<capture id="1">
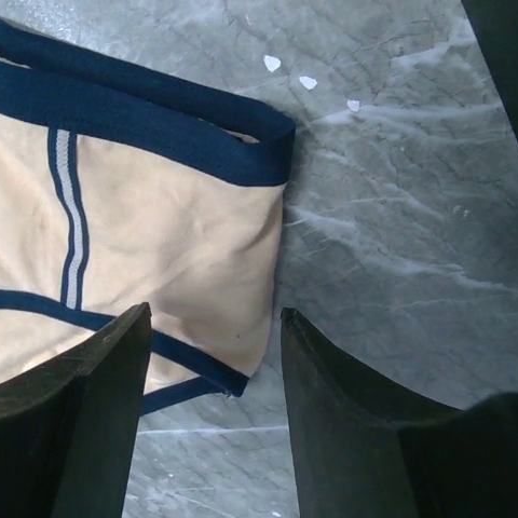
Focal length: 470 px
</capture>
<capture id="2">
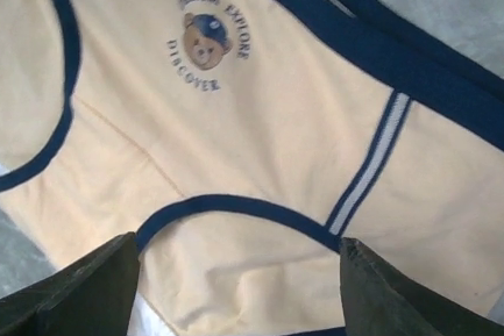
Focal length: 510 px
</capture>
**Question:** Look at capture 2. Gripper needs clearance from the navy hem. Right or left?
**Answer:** left

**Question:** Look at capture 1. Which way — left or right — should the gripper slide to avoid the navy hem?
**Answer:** right

